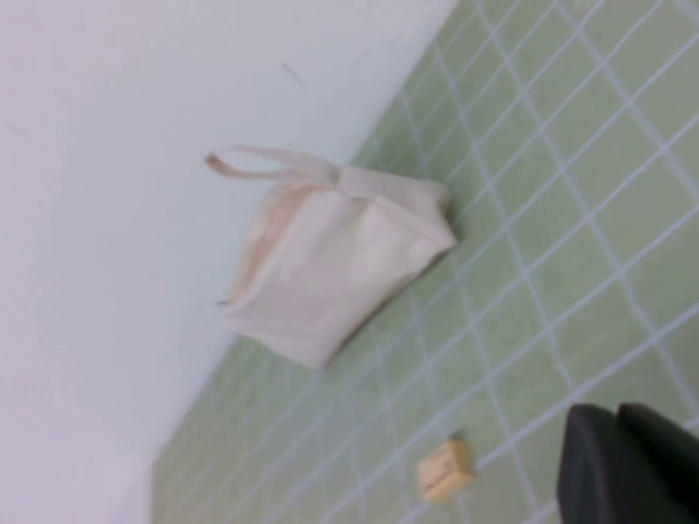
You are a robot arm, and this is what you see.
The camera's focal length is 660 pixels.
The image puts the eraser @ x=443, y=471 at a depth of 15.0 in.
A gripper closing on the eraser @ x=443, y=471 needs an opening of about 1.1 in.
